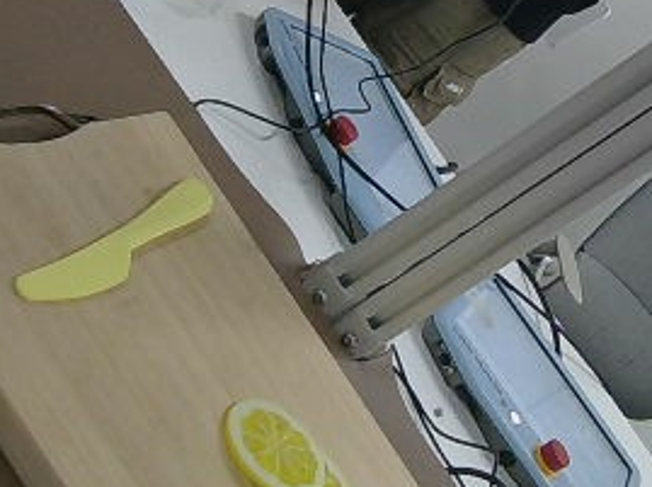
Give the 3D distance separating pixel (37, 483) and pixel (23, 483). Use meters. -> 0.008 meters
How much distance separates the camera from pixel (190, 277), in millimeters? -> 599 millimeters
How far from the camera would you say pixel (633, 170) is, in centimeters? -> 62.3 centimeters
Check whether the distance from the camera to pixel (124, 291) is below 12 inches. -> Nope
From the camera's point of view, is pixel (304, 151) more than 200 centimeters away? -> Nope
